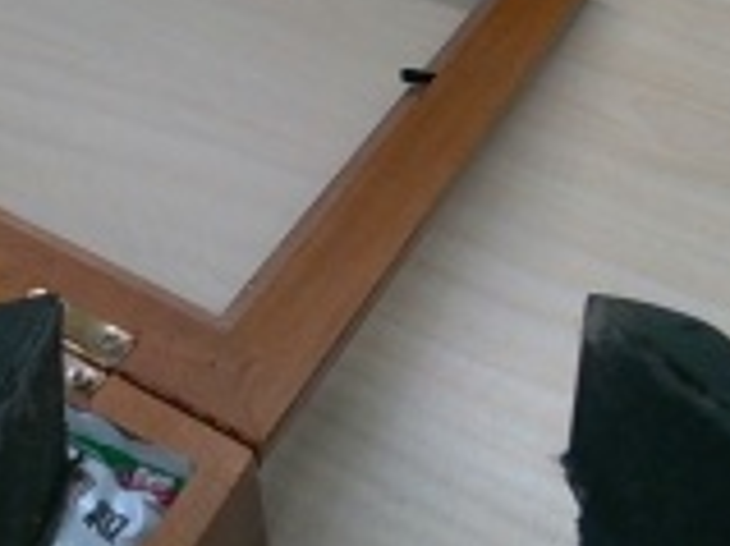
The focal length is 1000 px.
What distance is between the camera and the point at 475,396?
0.752 feet

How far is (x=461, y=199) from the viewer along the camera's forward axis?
26.0 cm

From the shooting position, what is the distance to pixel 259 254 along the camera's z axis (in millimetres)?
248

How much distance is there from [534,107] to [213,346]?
0.137 meters

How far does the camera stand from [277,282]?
0.628 ft

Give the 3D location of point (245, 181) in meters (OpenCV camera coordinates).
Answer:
(-0.032, -0.024, 0.261)

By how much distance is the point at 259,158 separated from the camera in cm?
26.6

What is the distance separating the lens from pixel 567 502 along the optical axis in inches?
8.52

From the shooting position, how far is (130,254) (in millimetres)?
247

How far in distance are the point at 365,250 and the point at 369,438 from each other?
0.047m

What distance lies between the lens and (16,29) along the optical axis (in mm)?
291

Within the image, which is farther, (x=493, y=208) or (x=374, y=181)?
(x=493, y=208)

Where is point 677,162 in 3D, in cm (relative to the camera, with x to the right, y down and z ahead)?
(7.9, -2.8, 26.9)

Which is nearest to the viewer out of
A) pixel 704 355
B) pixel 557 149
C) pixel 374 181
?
pixel 704 355

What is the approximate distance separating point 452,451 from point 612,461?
0.437 ft

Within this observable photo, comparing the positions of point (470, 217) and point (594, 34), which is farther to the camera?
point (594, 34)

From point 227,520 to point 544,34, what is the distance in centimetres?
15.4

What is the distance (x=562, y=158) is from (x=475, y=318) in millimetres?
55

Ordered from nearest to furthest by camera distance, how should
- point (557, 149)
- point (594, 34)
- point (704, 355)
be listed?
point (704, 355)
point (557, 149)
point (594, 34)

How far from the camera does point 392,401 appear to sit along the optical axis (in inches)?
8.97

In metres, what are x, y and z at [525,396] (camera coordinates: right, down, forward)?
(0.035, 0.028, 0.230)

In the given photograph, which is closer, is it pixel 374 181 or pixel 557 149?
pixel 374 181

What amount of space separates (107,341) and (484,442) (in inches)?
3.54
